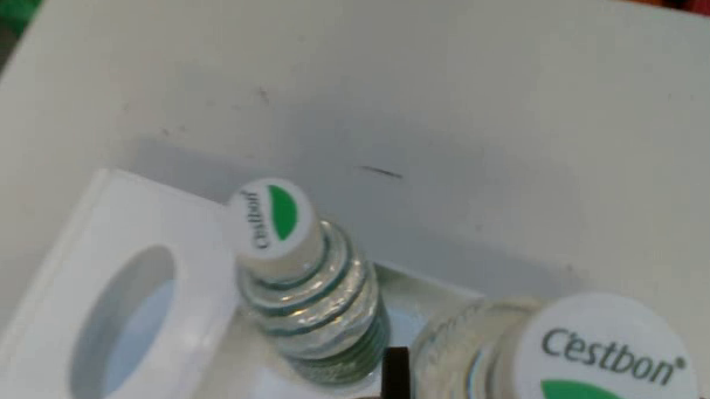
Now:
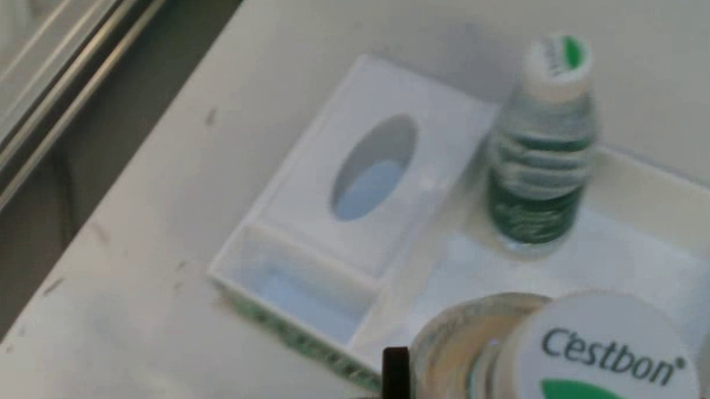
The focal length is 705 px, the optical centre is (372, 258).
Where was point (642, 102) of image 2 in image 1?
[465, 169]
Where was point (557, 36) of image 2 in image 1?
[265, 186]
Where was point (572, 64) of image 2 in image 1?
[283, 232]
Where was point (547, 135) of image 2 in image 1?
[289, 303]
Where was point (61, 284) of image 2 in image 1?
out of view
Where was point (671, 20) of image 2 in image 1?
[490, 62]
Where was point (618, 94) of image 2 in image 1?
[437, 162]
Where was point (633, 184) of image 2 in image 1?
[445, 298]
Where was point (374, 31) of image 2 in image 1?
[151, 112]
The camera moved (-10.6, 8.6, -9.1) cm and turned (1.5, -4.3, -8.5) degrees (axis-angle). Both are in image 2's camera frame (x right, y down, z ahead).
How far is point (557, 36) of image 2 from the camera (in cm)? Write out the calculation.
Same point in image 1: (265, 186)
Lens distortion: small
With the camera's turn undone = (265, 186) rotated by (-1.5, 4.3, 8.5) degrees = (329, 194)
Shift in x = 329 − 557 = -228 px
Pixels from centre = 329 − 372 = -43 px
Depth = (focal length × move right − pixels from centre × move ahead) ÷ shift = (705 × (-10.6) − (-43) × (-9.1)) ÷ (-228) = (-7473 − 391.3) ÷ (-228) = -7864.3 ÷ (-228) = 34.5 cm
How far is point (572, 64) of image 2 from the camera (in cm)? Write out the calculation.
Same point in image 1: (283, 232)
Lens distortion: small
With the camera's turn undone = (283, 232) rotated by (-1.5, 4.3, 8.5) degrees = (340, 242)
Shift in x = 340 − 572 = -232 px
Pixels from centre = 340 − 372 = -32 px
Depth = (focal length × move right − pixels from centre × move ahead) ÷ shift = (705 × (-10.6) − (-32) × (-9.1)) ÷ (-232) = (-7473 − 291.2) ÷ (-232) = -7764.2 ÷ (-232) = 33.5 cm
